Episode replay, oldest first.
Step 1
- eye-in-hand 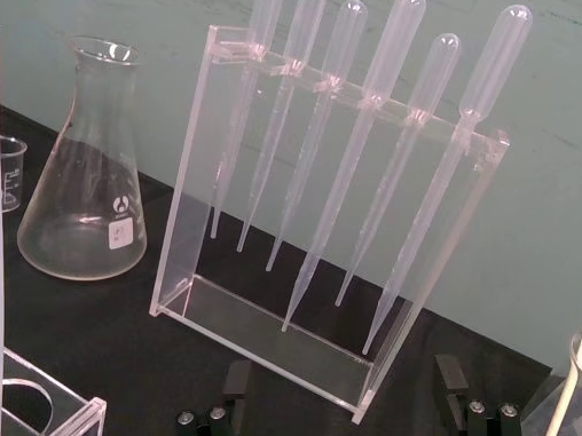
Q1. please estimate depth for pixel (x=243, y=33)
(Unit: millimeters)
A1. About 246 mm from the camera.

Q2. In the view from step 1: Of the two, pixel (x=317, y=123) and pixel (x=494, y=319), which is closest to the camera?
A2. The nearer one is pixel (x=317, y=123).

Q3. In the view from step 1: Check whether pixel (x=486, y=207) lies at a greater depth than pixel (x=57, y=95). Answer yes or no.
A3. No.

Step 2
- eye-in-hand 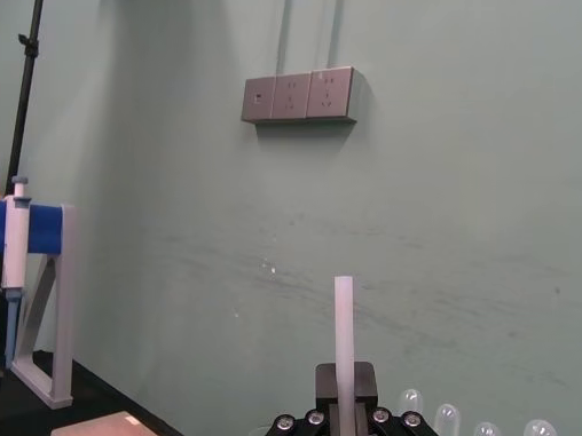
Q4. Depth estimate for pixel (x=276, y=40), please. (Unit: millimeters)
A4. I'd say 930 mm.

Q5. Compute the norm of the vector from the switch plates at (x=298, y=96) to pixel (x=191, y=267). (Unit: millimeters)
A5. Around 467 mm.

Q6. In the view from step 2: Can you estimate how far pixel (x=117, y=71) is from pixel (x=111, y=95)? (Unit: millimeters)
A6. Somewhere around 73 mm.

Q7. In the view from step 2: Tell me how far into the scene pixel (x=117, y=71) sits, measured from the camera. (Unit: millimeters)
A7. Around 1358 mm.

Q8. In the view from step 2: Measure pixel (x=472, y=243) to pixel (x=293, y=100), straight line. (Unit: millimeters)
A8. Best guess: 417 mm.

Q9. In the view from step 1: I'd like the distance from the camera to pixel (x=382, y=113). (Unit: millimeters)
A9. 223 mm, roughly.

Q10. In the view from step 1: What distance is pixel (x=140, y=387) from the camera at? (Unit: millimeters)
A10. Looks like 262 mm.

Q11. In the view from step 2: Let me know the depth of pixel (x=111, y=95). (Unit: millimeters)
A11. Maybe 1367 mm.

